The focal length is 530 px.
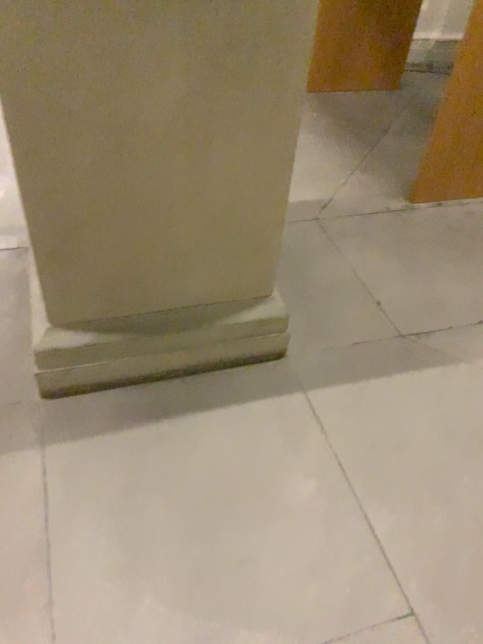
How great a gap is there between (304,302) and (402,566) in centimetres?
106

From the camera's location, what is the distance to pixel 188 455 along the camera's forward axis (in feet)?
5.24

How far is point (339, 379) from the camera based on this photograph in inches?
73.8

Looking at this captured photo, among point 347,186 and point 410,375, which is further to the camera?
point 347,186

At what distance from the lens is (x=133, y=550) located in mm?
1372

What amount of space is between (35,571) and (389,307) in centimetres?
156

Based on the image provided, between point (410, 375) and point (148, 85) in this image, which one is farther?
point (410, 375)

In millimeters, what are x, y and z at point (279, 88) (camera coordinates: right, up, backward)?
(96, 562, -1321)

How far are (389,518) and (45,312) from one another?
3.74 ft

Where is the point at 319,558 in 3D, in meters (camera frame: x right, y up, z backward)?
(0.21, -0.63, -1.39)

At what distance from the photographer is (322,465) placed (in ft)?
5.28

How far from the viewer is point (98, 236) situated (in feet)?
4.75

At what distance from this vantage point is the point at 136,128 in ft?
4.20

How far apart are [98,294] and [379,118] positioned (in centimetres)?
285

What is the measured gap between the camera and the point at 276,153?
1.45m

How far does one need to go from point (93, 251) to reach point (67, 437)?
22.4 inches

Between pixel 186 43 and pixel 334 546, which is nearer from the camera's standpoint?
pixel 186 43

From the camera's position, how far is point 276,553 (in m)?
1.39

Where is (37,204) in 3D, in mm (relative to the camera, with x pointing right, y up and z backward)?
(-511, 281, -1347)

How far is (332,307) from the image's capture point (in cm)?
215

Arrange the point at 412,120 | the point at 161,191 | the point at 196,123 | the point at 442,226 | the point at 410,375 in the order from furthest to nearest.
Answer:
the point at 412,120 → the point at 442,226 → the point at 410,375 → the point at 161,191 → the point at 196,123

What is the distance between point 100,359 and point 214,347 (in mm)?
372

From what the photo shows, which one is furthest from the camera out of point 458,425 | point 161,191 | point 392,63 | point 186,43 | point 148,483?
point 392,63
